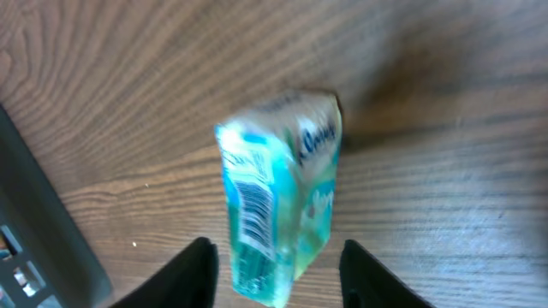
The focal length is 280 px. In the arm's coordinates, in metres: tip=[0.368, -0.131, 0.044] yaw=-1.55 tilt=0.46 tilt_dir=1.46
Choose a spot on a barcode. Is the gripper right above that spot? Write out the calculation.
Barcode: at (255, 195)
Going straight down, the gripper lands at: (272, 252)
Offset right in the image: about -0.002 m
Offset up in the image: about 0.025 m
Image right, in the arm's axes = (cos(yaw), sin(yaw)) = (cos(-1.55), sin(-1.55)) = (0.021, -1.000)
Image up, in the arm's axes = (-sin(yaw), cos(yaw)) = (1.000, 0.021)
Move = offset right * image right + offset up * image up = -0.002 * (0.021, -1.000) + 0.025 * (1.000, 0.021) = (0.025, 0.003) m
New position = tip + move = (0.368, -0.131) + (0.025, 0.003) = (0.393, -0.128) m
Length of the move = sqrt(0.025^2 + 0.003^2) = 0.025 m
Lined up (within 0.02 m)? 0.025 >= 0.02, so no
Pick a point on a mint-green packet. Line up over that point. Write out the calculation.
Mint-green packet: at (278, 139)
Going straight down, the gripper lands at: (272, 252)
Offset right in the image: about 0.003 m
Offset up in the image: about 0.042 m
Image right, in the arm's axes = (cos(yaw), sin(yaw)) = (cos(-1.55), sin(-1.55)) = (0.021, -1.000)
Image up, in the arm's axes = (-sin(yaw), cos(yaw)) = (1.000, 0.021)
Move = offset right * image right + offset up * image up = 0.003 * (0.021, -1.000) + 0.042 * (1.000, 0.021) = (0.042, -0.002) m
New position = tip + move = (0.368, -0.131) + (0.042, -0.002) = (0.410, -0.133) m
Length of the move = sqrt(0.042^2 + (-0.002)^2) = 0.042 m
Already lined up (within 0.02 m)? 0.042 >= 0.02, so no
